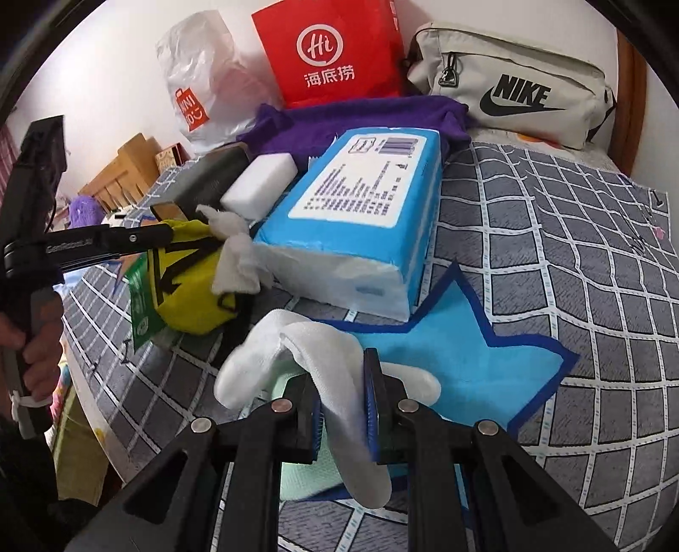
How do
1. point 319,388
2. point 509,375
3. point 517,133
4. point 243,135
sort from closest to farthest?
1. point 319,388
2. point 509,375
3. point 517,133
4. point 243,135

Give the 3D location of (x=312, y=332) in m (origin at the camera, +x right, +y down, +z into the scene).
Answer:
(-0.013, 0.017, 0.105)

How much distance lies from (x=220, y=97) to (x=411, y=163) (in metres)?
0.44

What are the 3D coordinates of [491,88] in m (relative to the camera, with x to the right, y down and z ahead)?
(0.213, -0.292, 0.251)

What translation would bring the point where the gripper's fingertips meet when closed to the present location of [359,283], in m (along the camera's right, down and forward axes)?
(0.006, -0.040, 0.007)

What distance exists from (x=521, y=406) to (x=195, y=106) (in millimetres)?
625

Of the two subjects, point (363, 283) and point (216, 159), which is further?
point (216, 159)

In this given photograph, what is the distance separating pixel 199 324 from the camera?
0.17 meters

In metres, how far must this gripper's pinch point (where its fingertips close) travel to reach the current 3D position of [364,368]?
0.03

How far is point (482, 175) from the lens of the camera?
223 millimetres

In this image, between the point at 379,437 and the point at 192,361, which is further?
the point at 192,361

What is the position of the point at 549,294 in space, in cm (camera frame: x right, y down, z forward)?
(12.7, 0.3, 12.6)

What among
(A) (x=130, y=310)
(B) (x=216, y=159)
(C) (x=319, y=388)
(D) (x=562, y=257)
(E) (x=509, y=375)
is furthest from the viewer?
(B) (x=216, y=159)

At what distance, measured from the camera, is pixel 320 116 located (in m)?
0.40

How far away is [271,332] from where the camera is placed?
112 mm

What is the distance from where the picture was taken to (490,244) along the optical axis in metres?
0.17

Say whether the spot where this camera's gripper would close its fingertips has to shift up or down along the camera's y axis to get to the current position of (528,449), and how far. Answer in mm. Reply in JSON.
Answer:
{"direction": "down", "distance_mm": 42}

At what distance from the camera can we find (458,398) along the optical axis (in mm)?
115

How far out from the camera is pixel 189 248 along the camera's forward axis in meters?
0.17

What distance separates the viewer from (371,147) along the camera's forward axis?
0.18 metres

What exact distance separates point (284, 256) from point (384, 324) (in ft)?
0.23

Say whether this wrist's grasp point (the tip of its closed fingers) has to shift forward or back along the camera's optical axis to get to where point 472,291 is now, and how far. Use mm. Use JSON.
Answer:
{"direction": "forward", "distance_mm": 26}

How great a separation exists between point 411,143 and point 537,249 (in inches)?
4.76

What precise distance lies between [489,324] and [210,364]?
0.18 metres

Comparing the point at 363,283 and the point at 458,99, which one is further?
the point at 458,99

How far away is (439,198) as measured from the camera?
0.21m

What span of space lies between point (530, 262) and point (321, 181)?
0.15 m
